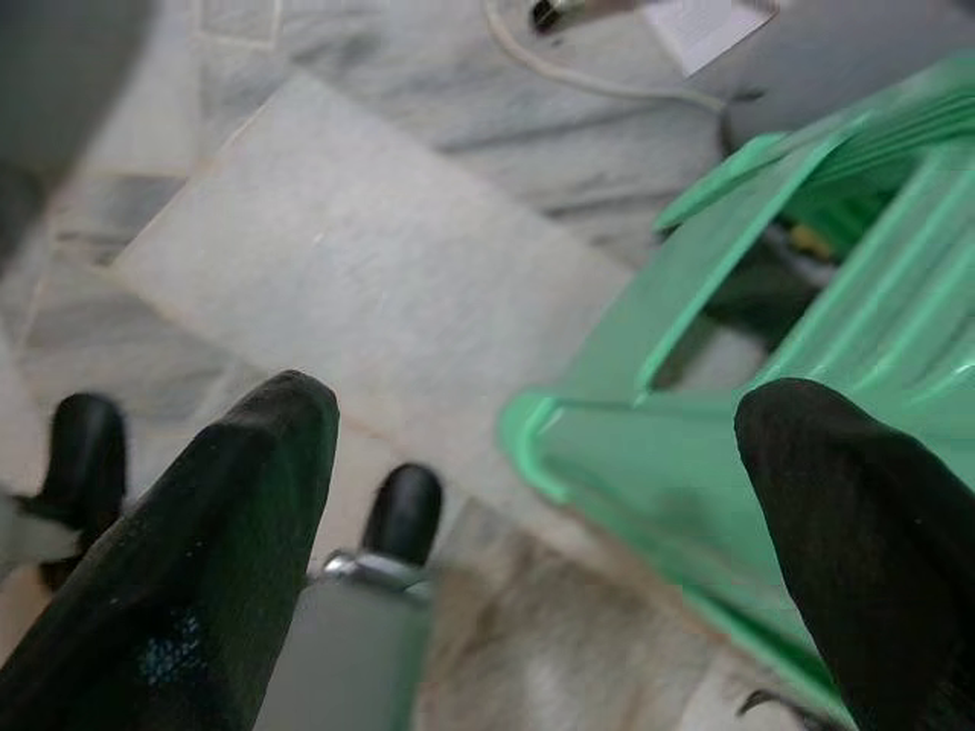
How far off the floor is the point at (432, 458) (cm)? 0.0 centimetres
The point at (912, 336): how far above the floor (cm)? 40.8 centimetres
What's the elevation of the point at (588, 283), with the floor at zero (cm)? 0.0 centimetres
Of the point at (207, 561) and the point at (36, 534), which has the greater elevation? The point at (207, 561)
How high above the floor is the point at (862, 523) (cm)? 58.0 centimetres
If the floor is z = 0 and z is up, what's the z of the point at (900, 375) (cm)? 41.2 centimetres
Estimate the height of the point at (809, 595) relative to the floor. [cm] 56.7 centimetres
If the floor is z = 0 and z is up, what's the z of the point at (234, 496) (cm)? 57.9 centimetres
